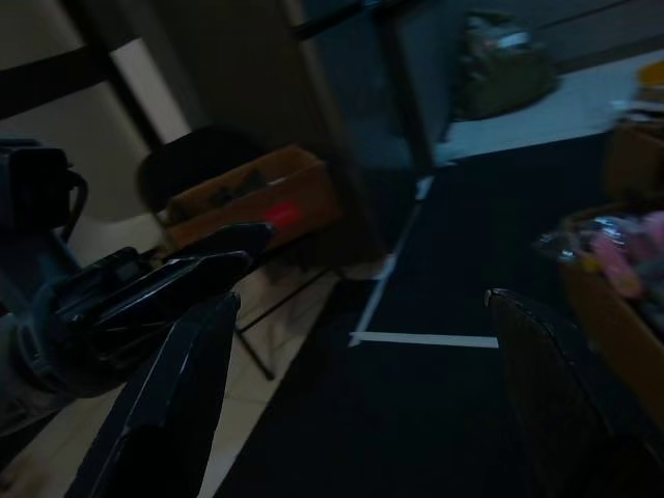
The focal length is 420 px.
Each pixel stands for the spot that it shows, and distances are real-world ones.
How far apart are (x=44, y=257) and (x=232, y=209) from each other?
81.3cm

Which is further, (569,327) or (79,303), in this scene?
(79,303)

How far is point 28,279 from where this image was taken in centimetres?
20.9

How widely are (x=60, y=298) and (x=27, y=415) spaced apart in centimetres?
7.0

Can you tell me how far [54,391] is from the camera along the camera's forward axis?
193 millimetres

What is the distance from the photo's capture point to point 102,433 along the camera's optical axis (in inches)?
2.63

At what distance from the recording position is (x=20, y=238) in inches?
8.47

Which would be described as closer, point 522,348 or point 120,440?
point 120,440

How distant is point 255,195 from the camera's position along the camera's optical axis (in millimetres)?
1023

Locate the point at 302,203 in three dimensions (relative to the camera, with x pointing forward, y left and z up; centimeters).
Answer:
(106.1, 7.1, 9.5)

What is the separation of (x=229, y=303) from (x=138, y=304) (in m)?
0.09

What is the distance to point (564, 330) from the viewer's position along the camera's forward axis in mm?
81

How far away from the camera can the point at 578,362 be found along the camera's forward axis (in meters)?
0.07

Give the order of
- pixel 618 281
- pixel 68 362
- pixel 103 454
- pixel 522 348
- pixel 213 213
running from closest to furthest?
pixel 103 454 → pixel 522 348 → pixel 68 362 → pixel 618 281 → pixel 213 213

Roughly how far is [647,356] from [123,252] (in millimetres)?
693

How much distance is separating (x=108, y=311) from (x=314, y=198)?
2.935 ft

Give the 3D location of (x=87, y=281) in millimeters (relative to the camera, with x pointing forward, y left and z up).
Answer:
(190, 109, -18)

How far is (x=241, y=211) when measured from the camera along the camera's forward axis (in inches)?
40.61

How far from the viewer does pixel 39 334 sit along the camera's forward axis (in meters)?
0.17

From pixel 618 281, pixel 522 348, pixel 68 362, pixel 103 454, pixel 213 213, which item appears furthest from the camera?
pixel 213 213

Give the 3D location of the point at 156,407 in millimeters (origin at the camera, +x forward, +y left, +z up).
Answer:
(68, 28, -27)

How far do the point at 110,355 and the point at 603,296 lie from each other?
2.475 ft
